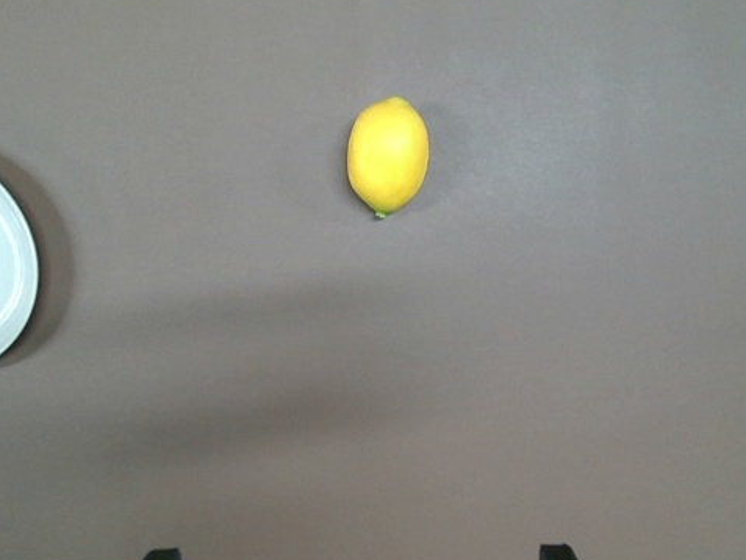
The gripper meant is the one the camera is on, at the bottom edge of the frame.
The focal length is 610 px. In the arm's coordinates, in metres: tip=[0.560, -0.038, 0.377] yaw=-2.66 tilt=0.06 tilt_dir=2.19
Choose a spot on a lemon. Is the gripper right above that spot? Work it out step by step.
Lemon: pixel (390, 143)
Going straight down, the gripper lands at: (382, 325)
Error right in the image ~ 0.008 m
Error up in the image ~ 0.148 m
Image right, in the arm's axes = (cos(yaw), sin(yaw)) = (cos(-2.66), sin(-2.66)) = (-0.886, -0.463)
Image up, in the arm's axes = (-sin(yaw), cos(yaw)) = (0.463, -0.886)
Move = error right * image right + error up * image up = 0.008 * (-0.886, -0.463) + 0.148 * (0.463, -0.886) = (0.061, -0.135) m
Goal = tip + move = (0.560, -0.038) + (0.061, -0.135) = (0.621, -0.173) m
Length of the move = sqrt(0.061**2 + (-0.135)**2) = 0.148 m
Lined up (within 0.02 m)? 0.148 >= 0.02, so no
